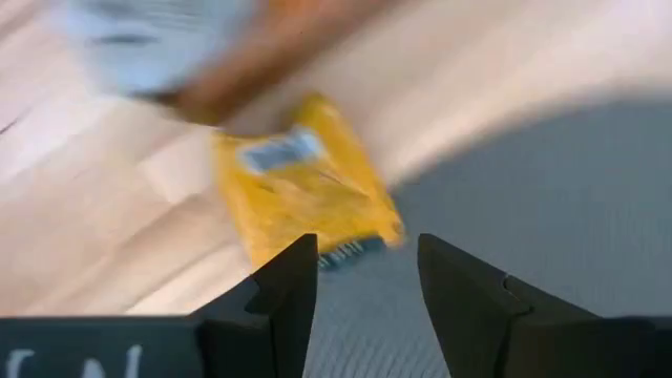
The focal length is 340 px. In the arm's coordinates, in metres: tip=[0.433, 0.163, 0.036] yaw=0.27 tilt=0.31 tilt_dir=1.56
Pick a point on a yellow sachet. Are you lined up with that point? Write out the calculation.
Yellow sachet: at (305, 184)
Going straight down, the gripper lands at: (355, 233)
Gap right in the picture ≈ -0.021 m
Gap up in the picture ≈ 0.021 m
Picture right, in the arm's axes = (cos(yaw), sin(yaw)) = (cos(0.27), sin(0.27)) = (0.964, 0.267)
Picture up, in the arm's axes = (-sin(yaw), cos(yaw)) = (-0.267, 0.964)
Move = gap right × picture right + gap up × picture up = -0.021 × (0.964, 0.267) + 0.021 × (-0.267, 0.964) = (-0.026, 0.015) m
Goal = tip + move = (0.433, 0.163) + (-0.026, 0.015) = (0.407, 0.178) m
Length of the move = √((-0.026)² + 0.015²) = 0.030 m
Lined up (within 0.02 m)? 0.030 ≥ 0.02, so no
